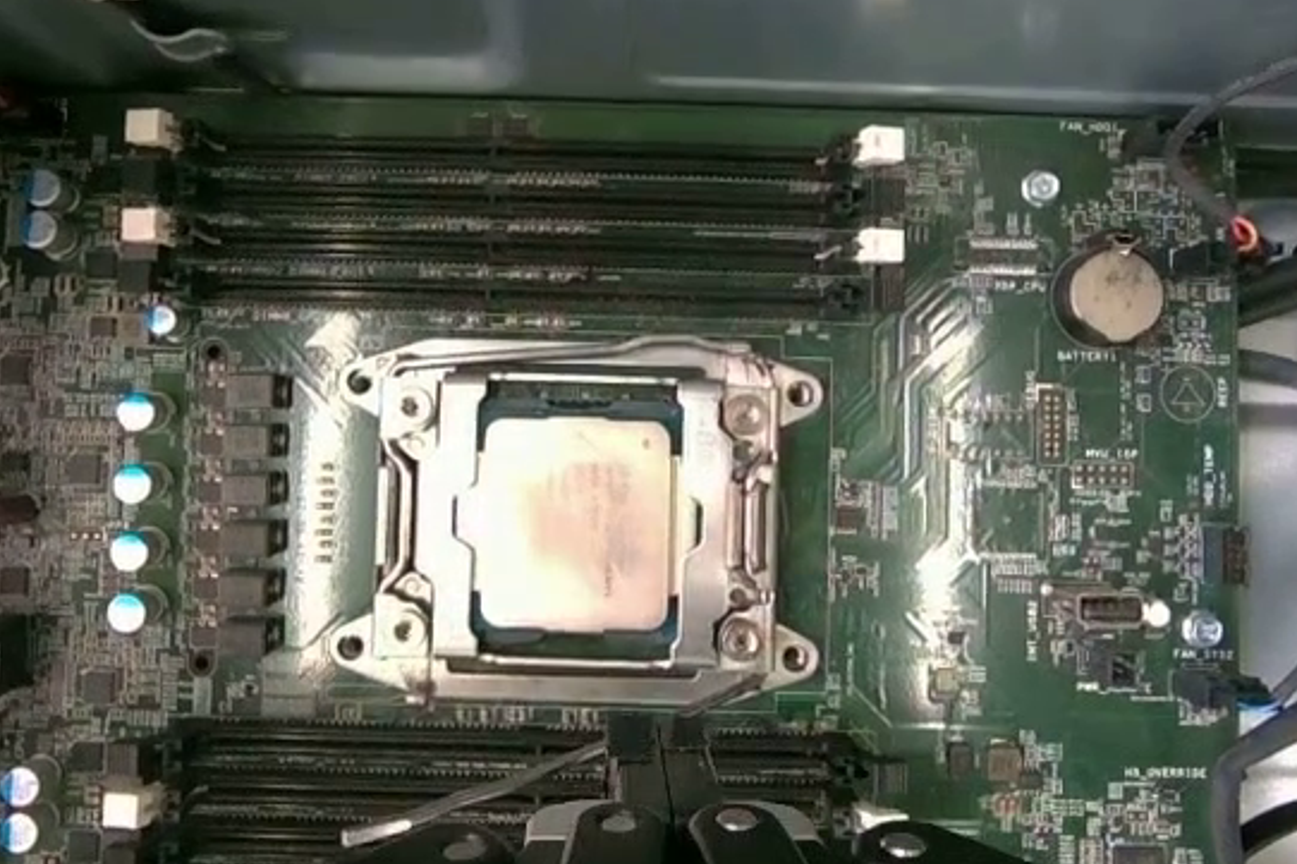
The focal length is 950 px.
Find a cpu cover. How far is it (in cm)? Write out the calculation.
Pixel: (728, 508)
Edges: (559, 704), (569, 343)
Span in the image = sqrt((569 - 559)^2 + (704 - 343)^2) = 361 px
Physical span ≈ 7.6 cm
Depth = focal length * physical span / span in the image = 950 * 7.6 / 361 = 20.0 cm
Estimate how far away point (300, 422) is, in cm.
20.2
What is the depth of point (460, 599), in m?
0.194
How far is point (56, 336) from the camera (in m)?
0.203
